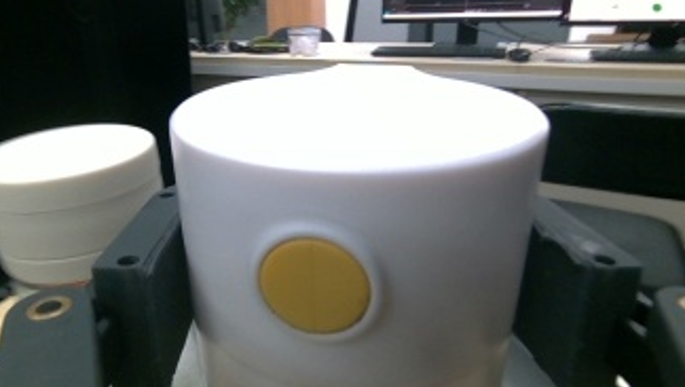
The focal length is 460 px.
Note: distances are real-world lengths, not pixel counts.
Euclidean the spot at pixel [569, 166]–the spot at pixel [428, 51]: 83.5 cm.
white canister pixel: [362, 248]
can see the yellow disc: Yes.
